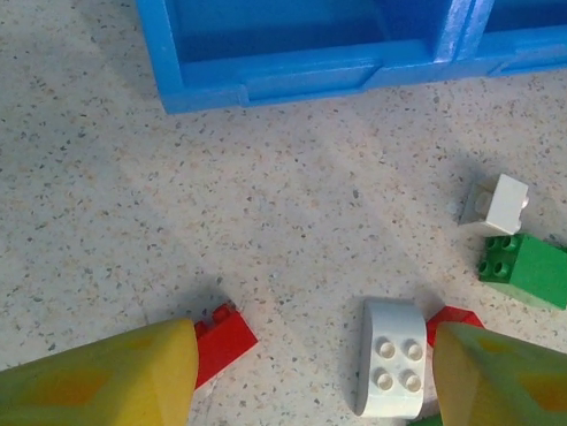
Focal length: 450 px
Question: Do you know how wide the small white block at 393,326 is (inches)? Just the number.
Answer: 1.4

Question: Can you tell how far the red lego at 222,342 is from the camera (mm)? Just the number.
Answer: 217

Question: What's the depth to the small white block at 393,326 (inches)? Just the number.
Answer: 9.8

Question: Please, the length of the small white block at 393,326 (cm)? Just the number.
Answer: 6.2

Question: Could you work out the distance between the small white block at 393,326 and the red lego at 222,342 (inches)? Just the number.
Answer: 3.7

